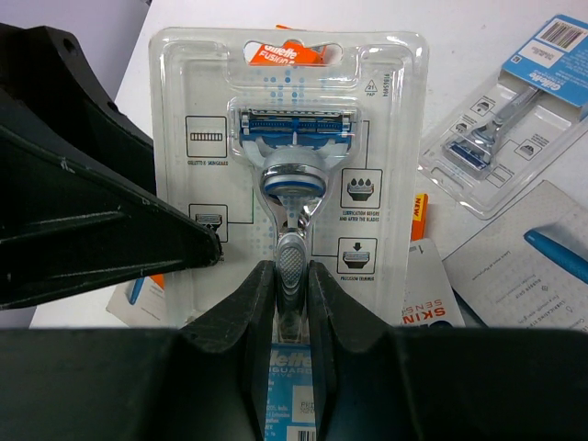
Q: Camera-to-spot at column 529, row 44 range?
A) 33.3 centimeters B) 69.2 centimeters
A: A
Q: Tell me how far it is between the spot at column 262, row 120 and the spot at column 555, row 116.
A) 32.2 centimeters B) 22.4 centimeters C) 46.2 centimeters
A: A
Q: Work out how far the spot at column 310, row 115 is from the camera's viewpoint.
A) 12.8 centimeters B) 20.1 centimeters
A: A
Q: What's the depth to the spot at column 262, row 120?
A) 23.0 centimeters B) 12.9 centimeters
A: B
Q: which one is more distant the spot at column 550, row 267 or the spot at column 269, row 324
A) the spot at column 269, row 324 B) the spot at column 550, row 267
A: B
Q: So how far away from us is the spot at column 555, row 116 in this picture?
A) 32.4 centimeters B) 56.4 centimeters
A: A
